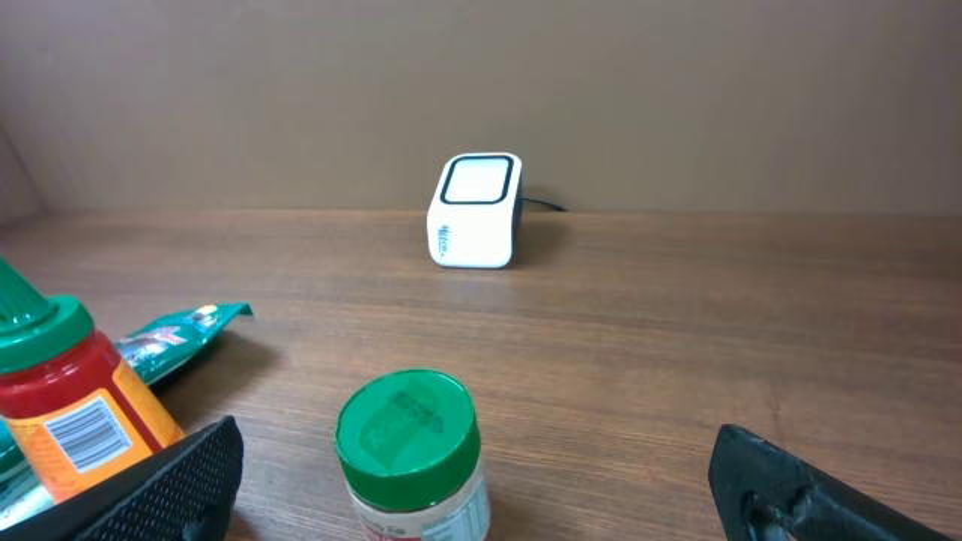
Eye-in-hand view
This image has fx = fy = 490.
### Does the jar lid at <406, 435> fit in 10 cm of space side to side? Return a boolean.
true

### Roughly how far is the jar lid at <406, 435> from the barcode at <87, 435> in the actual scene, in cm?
Just about 17.5 cm.

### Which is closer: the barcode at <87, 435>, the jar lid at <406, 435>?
The jar lid, it seems.

